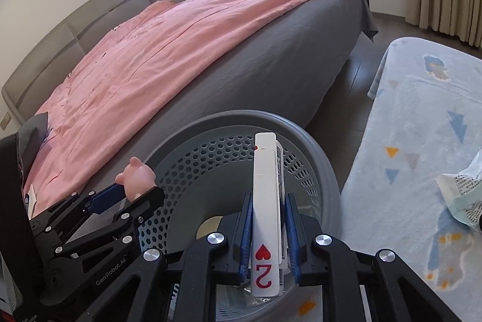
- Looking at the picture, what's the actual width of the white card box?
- Roughly 1.5 cm.
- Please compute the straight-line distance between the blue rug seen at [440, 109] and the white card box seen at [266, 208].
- Best guess: 27.2 cm.
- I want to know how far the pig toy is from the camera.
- The pig toy sits about 15.4 cm away.
